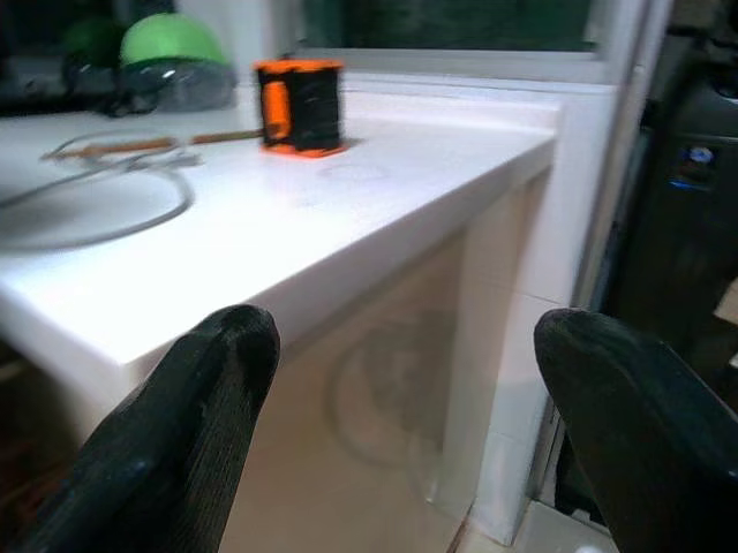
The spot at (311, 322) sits 25 centimeters from the camera.
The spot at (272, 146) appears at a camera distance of 48 centimeters.
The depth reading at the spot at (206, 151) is 50 centimeters.
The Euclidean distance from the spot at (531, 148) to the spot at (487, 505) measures 70 centimeters.
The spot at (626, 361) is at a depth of 7 centimeters.
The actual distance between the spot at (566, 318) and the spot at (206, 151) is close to 48 centimeters.
